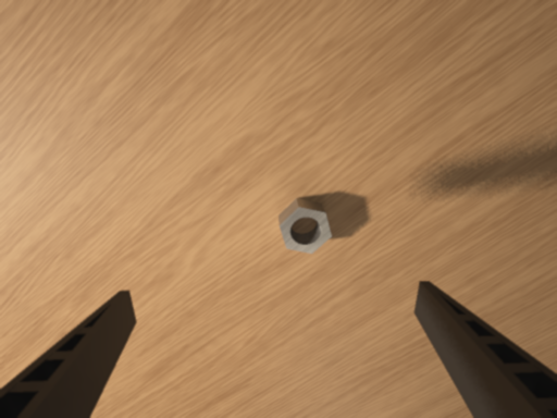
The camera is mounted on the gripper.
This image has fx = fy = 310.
Does the nut at 308,237 lie beyond 400 mm of the camera? (Y/N) N
Report the depth value at the surface at 162,358. Measure in mm. Roughly 221 mm
Less than 100 mm between the lens and the surface at 318,179? (Y/N) N
Would the surface at 359,330 be more than 150 mm from the camera in this shot? (Y/N) Y
How far back from the lens is the surface at 1,109 in mm? Roughly 153 mm
I want to know how far the surface at 366,164 is from the camera. Measure in mm. Roughly 171 mm
